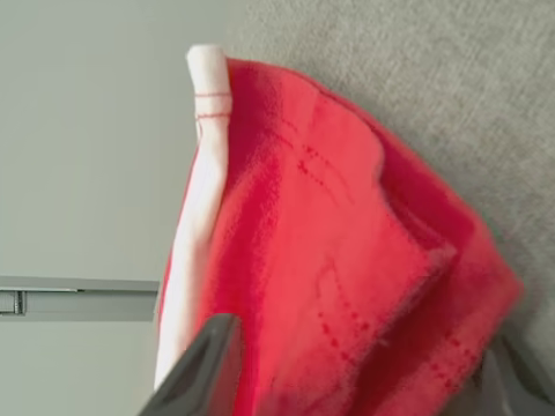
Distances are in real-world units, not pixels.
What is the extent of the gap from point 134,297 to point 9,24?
0.373 metres

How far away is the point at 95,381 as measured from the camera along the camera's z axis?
2.819ft

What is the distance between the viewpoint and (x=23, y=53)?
0.547m

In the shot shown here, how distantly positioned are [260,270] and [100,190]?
1.782 feet

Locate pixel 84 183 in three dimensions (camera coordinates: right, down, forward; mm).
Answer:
(-207, -24, 654)

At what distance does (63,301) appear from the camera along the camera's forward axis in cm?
74.3

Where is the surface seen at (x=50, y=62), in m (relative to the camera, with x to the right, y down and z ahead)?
(-0.204, -0.129, 0.561)

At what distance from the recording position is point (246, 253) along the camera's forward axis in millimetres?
163

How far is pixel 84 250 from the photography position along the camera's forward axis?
0.712 m

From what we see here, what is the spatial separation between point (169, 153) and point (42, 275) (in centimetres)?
22.5

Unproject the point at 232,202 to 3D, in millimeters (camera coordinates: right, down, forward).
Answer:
(-12, -1, 166)

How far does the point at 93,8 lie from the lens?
0.541 meters

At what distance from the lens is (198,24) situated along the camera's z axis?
22.71 inches

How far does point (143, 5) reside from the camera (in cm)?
55.2

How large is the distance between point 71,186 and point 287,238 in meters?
0.550

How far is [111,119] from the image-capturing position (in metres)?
0.614
